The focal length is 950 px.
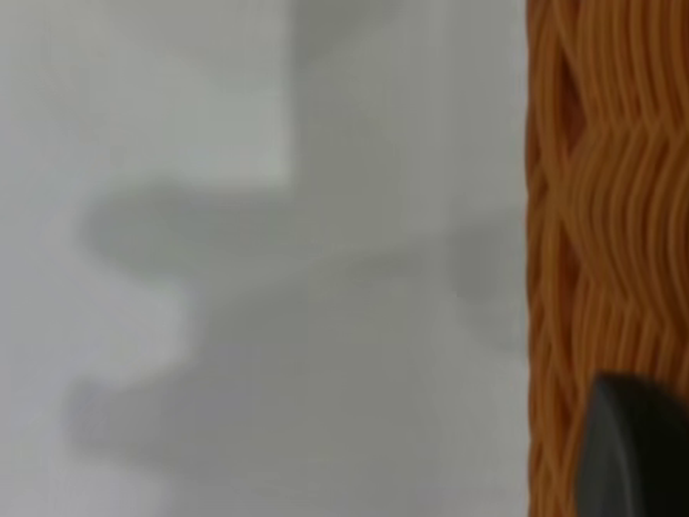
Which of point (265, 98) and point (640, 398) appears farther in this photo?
point (265, 98)

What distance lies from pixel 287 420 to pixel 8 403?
9.8 cm

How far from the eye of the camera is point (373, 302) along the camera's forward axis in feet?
1.112

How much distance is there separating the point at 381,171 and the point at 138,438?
0.419ft

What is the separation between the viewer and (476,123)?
12.87 inches

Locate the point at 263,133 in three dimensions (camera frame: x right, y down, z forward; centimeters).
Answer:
(-2.8, -4.4, 33.0)

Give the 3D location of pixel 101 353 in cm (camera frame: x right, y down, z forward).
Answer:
(-8.5, 3.3, 33.3)

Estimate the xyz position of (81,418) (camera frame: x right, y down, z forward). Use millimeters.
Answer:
(-92, 56, 333)

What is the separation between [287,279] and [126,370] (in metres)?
0.065

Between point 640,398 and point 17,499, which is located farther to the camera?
point 17,499

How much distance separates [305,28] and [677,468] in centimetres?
24.9

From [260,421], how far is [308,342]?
33 mm

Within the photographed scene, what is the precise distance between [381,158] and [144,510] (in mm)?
150

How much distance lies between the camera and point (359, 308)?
34.0cm

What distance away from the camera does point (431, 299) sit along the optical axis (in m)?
0.337

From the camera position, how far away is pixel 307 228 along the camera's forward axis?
33.5 cm

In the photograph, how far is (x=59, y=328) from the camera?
1.089 feet

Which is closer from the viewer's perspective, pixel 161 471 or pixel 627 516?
pixel 627 516

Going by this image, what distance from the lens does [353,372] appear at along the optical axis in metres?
0.344

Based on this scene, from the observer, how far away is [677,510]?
96mm

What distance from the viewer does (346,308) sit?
34.0 centimetres
